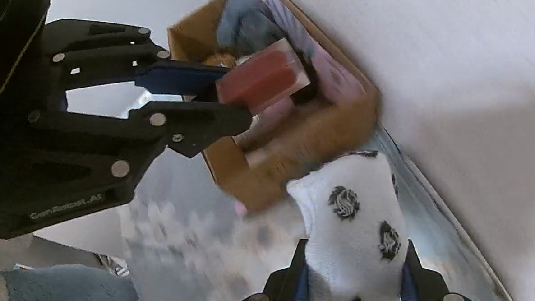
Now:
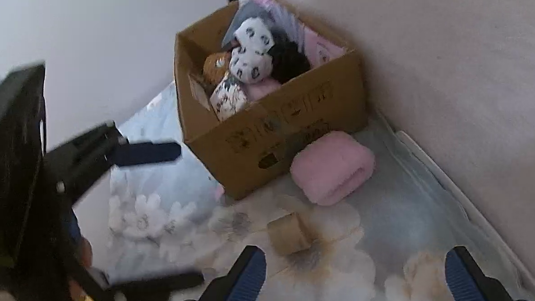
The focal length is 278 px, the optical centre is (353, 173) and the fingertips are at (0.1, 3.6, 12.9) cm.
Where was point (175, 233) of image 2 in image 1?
[199, 245]
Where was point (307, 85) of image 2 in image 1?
[329, 126]
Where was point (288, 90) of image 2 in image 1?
[311, 131]
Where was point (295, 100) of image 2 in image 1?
[317, 138]
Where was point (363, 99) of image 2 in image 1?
[373, 122]
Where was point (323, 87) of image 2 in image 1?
[341, 124]
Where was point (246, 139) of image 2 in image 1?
[271, 172]
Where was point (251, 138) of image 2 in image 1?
[276, 171]
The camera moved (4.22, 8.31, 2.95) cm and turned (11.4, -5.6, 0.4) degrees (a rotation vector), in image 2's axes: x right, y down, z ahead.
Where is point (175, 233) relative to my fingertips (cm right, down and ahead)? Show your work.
In image 1: (199, 245)
Lens distortion: significant, but it mostly cancels in the depth
Without the rotation = (199, 245) rotated by (-11.4, 5.6, -0.4) degrees = (224, 304)
Disparity in y = 304 - 233 = 71 px
Pixels from centre = 304 - 173 = 131 px
Depth = (focal length × move down - pixels from centre × move ahead) / disparity = (278 × 8.31 - 131 × 2.95) / 71 = (2310.18 - 386.45) / 71 = 1923.73 / 71 = 27.1 cm
Right of the camera ≈ -20.8 cm
Down from the camera ≈ 7.0 cm
Offset = (right, down, depth) - fingertips = (-20.8, 7.0, 27.1) - (0.1, 3.6, 12.9) = (-20.9, 3.4, 14.2) cm
Between the fingers? no
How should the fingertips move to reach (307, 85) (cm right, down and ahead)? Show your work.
In image 1: (329, 126)
Lens distortion: small
Without the rotation = (329, 126) rotated by (-11.4, 5.6, -0.4) degrees = (356, 182)
Disparity in y = 182 - 85 = 97 px
Pixels from centre = 182 - 173 = 9 px
Depth = (focal length × move down - pixels from centre × move ahead) / disparity = (278 × 8.31 - 9 × 2.95) / 97 = (2310.18 - 26.55) / 97 = 2283.63 / 97 = 23.5 cm
Right of the camera ≈ -4.1 cm
Down from the camera ≈ -7.8 cm
Offset = (right, down, depth) - fingertips = (-4.1, -7.8, 23.5) - (0.1, 3.6, 12.9) = (-4.2, -11.4, 10.6) cm
Between the fingers? no
